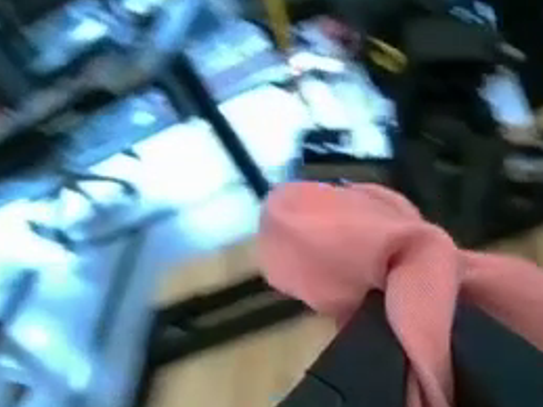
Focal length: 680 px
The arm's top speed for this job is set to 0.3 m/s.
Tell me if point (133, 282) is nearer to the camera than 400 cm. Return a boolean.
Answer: true
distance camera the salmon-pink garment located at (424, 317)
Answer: Approximately 8.9 cm.
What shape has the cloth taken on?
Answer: It is bunched into a rounded lump with folds hanging down.
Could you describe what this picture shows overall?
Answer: A dark gripper holds a bunched piece of salmon-pink fabric in the lower right. Behind it is a blurry, cluttered room with bright white and bluish areas, dark frames or bars, and a light wood-coloured surface. The blur suggests the camera was moving.
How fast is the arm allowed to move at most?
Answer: The arm may move at up to 0.3 m/s.
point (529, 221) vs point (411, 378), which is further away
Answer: Point (529, 221) is the farther one.
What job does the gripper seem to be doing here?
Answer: Picking up or moving fabric
